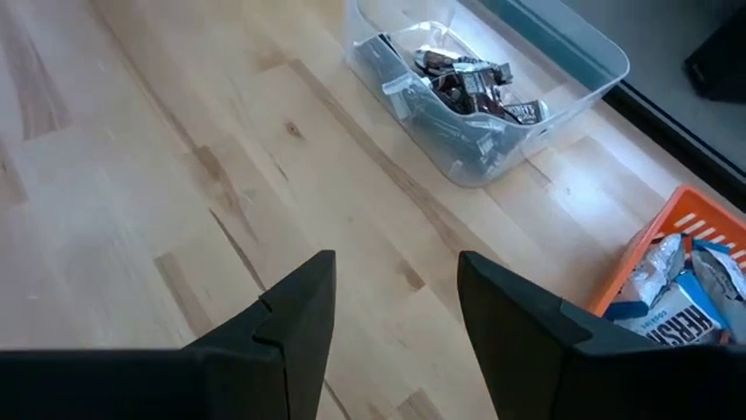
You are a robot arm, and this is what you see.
the orange basket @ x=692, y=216 horizontal offset from tool tip = Right: 20.5 cm.
depth to the orange basket = 25.0 cm.
